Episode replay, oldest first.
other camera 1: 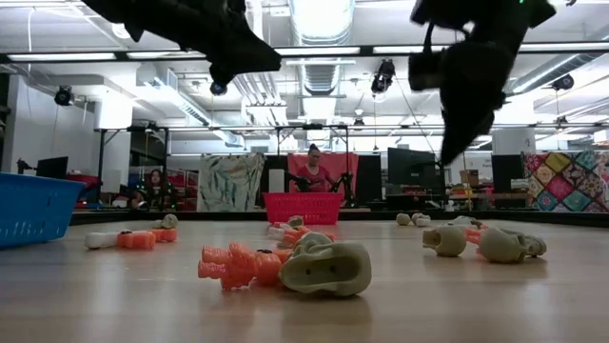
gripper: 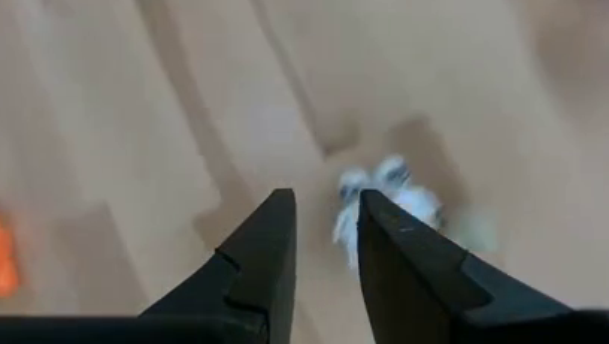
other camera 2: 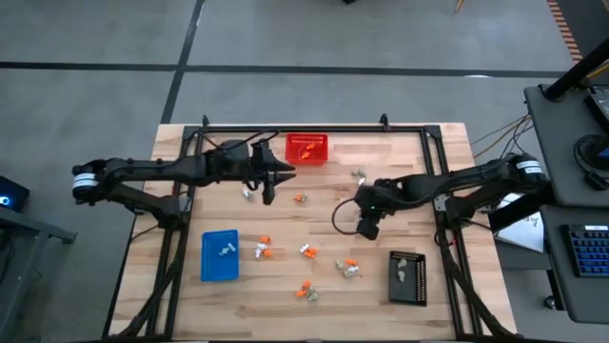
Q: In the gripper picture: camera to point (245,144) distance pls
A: 19.0 cm
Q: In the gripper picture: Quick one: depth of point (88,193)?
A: 19.6 cm
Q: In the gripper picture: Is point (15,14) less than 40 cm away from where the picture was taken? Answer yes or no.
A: Yes
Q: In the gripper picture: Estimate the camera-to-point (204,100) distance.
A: 19.1 cm
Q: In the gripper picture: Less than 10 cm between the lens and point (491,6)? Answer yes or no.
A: No
